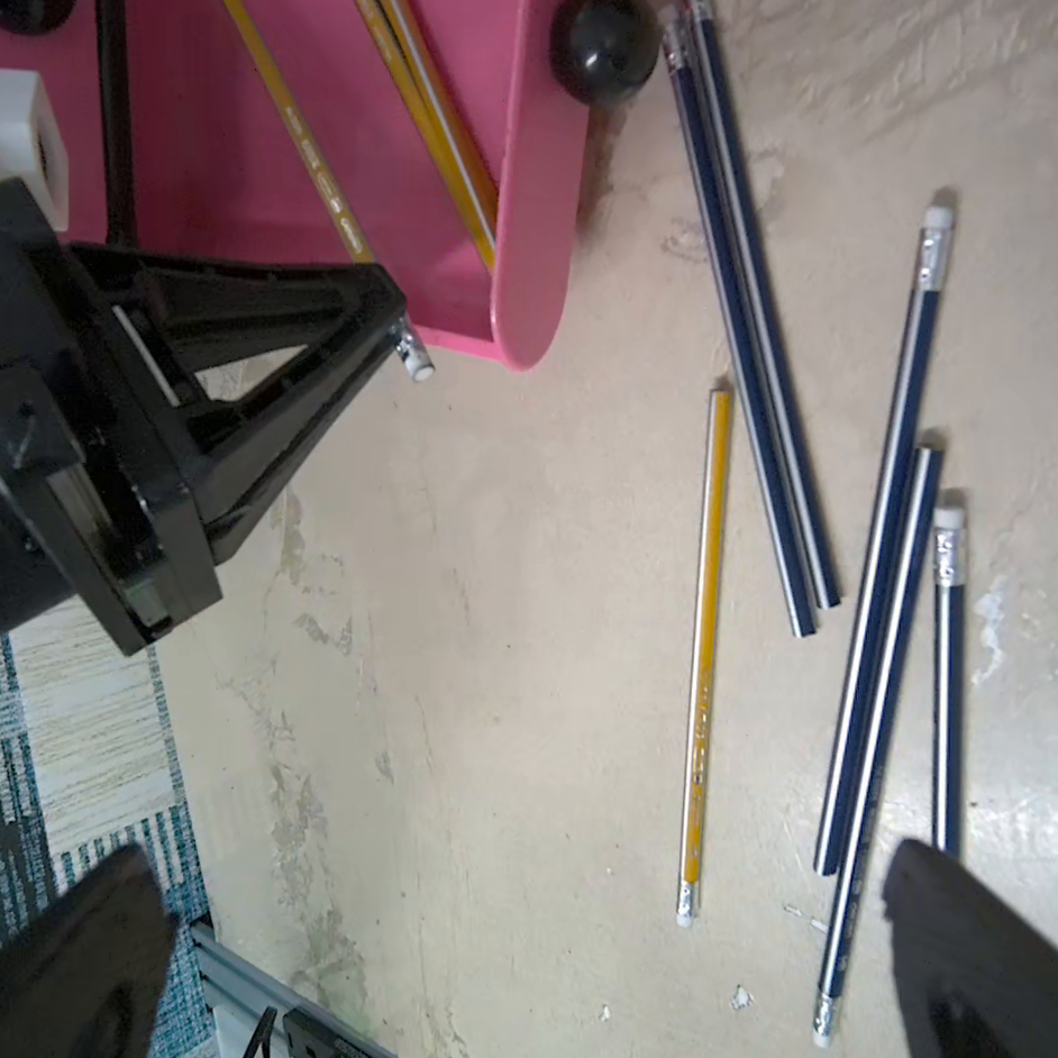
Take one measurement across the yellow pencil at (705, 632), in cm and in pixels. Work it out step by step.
Real size ≈ 19.3 cm
Endpoints: (686, 925), (722, 387)
Size in the image = √((722 - 686)² + (925 - 387)²) = 539 px
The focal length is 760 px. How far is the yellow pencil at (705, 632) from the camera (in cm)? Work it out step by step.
Distance from the camera = focal length · real size / size in the image = 760 · 19.3 / 539 = 27.2 cm
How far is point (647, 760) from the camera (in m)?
0.298
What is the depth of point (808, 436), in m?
0.233
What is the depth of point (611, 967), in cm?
32.9
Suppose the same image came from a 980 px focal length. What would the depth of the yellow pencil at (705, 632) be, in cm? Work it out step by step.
Distance from the camera = focal length · real size / size in the image = 980 · 19.3 / 539 = 35.1 cm
